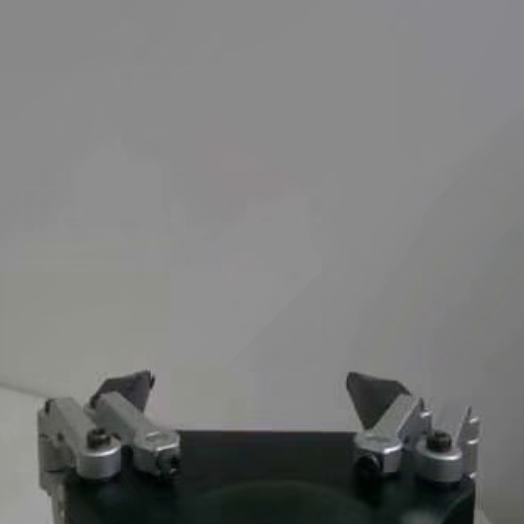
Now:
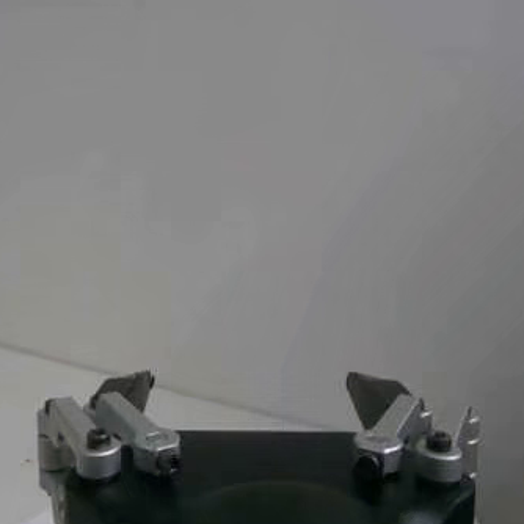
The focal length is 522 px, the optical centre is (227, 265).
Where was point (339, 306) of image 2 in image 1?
[372, 348]
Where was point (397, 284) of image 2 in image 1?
[430, 325]
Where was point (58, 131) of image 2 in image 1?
[88, 182]
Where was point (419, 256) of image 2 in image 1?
[451, 297]
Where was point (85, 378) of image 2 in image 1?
hidden
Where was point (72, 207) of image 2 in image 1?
[103, 256]
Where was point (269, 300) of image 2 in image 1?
[300, 343]
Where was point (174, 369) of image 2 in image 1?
[208, 414]
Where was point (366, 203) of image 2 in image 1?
[395, 245]
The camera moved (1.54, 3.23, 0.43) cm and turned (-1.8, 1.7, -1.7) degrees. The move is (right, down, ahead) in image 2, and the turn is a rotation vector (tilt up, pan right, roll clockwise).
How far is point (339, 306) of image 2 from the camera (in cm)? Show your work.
Same point in image 1: (372, 348)
Lens distortion: small
Corrected for the turn = (372, 348) rotated by (1.8, -1.7, 1.7) degrees = (353, 335)
Disparity in y = 335 − 306 = 29 px
Pixels from centre = 335 − 265 = 70 px
Depth = (focal length × move down − pixels from centre × move ahead) / disparity = (522 × 3.23 − 70 × 0.43) / 29 = (1686.06 − 30.1) / 29 = 1655.96 / 29 = 57.1 cm
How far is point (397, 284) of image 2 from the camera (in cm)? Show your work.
Same point in image 1: (430, 325)
Lens distortion: small
Corrected for the turn = (430, 325) rotated by (1.8, -1.7, 1.7) degrees = (410, 314)
Disparity in y = 314 − 284 = 30 px
Pixels from centre = 314 − 265 = 49 px
Depth = (focal length × move down − pixels from centre × move ahead) / disparity = (522 × 3.23 − 49 × 0.43) / 30 = (1686.06 − 21.07) / 30 = 1664.99 / 30 = 55.5 cm
